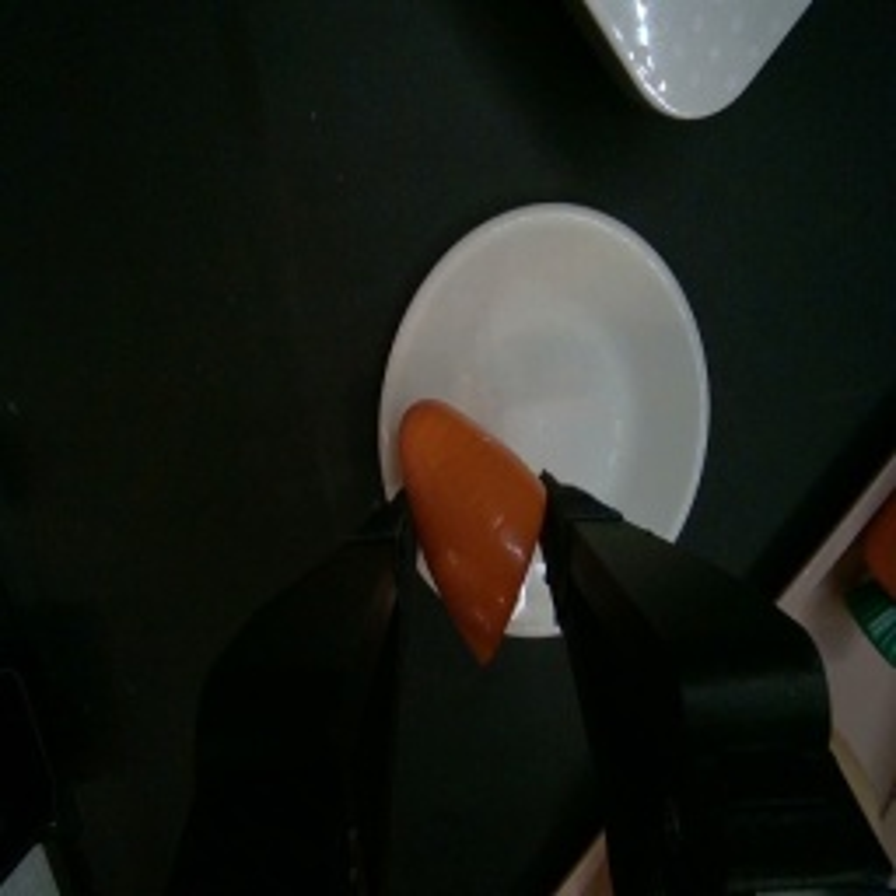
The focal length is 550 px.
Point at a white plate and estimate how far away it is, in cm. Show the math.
Location: (558, 330)
Opposite edges: (398, 338), (706, 385)
Apparent size = sqrt((706 - 398)**2 + (385 - 338)**2) = 312 px
True size ~ 9.8 cm
Depth = focal length * true size / apparent size = 550 * 9.8 / 312 = 17.3 cm
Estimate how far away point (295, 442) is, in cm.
17.8
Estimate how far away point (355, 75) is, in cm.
16.2
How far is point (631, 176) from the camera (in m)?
0.17
